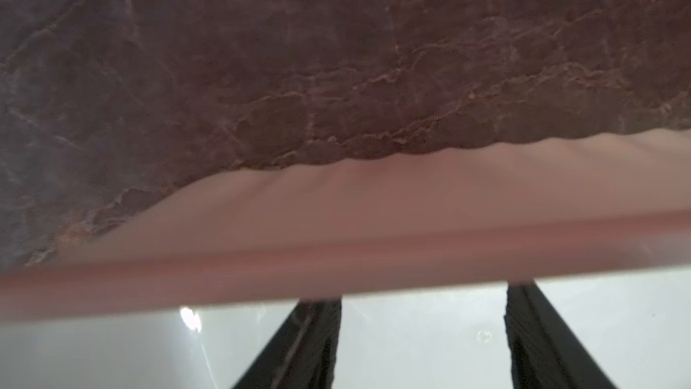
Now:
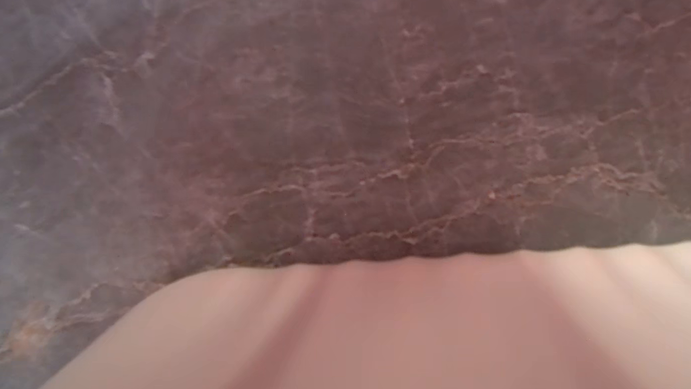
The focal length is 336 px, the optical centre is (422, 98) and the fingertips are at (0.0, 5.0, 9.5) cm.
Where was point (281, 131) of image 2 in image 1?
[281, 41]
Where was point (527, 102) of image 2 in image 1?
[499, 6]
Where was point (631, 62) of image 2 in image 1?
out of view
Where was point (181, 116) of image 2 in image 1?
[192, 30]
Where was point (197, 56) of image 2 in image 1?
out of view
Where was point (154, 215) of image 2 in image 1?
[173, 124]
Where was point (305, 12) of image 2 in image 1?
out of view
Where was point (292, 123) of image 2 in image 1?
[291, 33]
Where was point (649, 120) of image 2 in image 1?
[613, 19]
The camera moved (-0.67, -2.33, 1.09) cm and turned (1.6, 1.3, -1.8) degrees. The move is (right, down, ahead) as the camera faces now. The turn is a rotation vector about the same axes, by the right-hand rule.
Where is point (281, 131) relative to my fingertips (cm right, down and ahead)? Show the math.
Match in image 1: (281, 41)
Lens distortion: small
With the camera's turn undone = (281, 41) rotated by (-1.6, -1.3, 1.8) degrees = (274, 46)
Disparity in y = 46 − 131 = -85 px
Pixels from centre = 46 − 98 = -52 px
Depth = (focal length × move down − pixels from centre × move ahead) ÷ disparity = (336 × (-2.33) − (-52) × 1.09) ÷ (-85) = (-782.88 − (-56.68)) ÷ (-85) = -726.2 ÷ (-85) = 8.5 cm
Right of the camera = (x − centre x) × depth ÷ focal length = (281 − 422) × 8.5 ÷ 336 = -3.6 cm
Down from the camera = (y − centre y) × depth ÷ focal length = (131 − 98) × 8.5 ÷ 336 = 0.8 cm
Offset = (right, down, depth) − fingertips = (-3.6, 0.8, 8.5) − (0.0, 5.0, 9.5) = (-3.6, -4.2, -1.0) cm
If I closed now, would that point be between the fingertips? no
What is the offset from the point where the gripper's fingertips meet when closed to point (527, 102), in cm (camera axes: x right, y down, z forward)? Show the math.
Match in image 1: (499, 6)
Lens distortion: small
With the camera's turn undone = (499, 6) rotated by (-1.6, -1.3, 1.8) degrees = (493, 19)
Disparity in y = 19 − 102 = -83 px
Pixels from centre = 19 − 98 = -79 px
Depth = (focal length × move down − pixels from centre × move ahead) ÷ disparity = (336 × (-2.33) − (-79) × 1.09) ÷ (-83) = (-782.88 − (-86.11)) ÷ (-83) = -696.77 ÷ (-83) = 8.4 cm
Right of the camera = (x − centre x) × depth ÷ focal length = (527 − 422) × 8.4 ÷ 336 = 2.6 cm
Down from the camera = (y − centre y) × depth ÷ focal length = (102 − 98) × 8.4 ÷ 336 = 0.1 cm
Offset = (right, down, depth) − fingertips = (2.6, 0.1, 8.4) − (0.0, 5.0, 9.5) = (2.6, -4.9, -1.1) cm
If I closed now, would that point be between the fingertips? no
